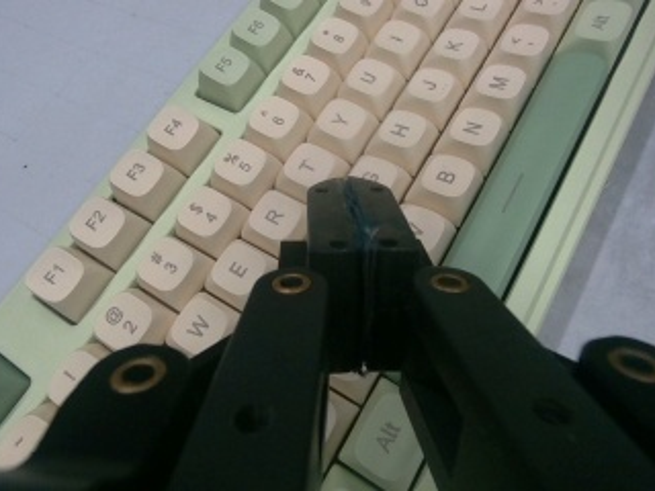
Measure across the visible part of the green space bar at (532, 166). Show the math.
Real size: about 1.6 cm
Endpoints: (503, 152), (557, 179)
Size in pixels = sqrt((557 - 503)^2 + (179 - 152)^2) = 60 px
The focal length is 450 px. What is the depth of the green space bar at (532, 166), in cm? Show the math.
Depth = focal length * real size / size in pixels = 450 * 1.6 / 60 = 12.0 cm
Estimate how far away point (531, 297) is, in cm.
11.7
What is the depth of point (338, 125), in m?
0.139
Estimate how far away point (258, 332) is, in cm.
6.6
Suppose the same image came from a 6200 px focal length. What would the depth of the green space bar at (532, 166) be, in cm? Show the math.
Depth = focal length * real size / size in pixels = 6200 * 1.6 / 60 = 165.3 cm
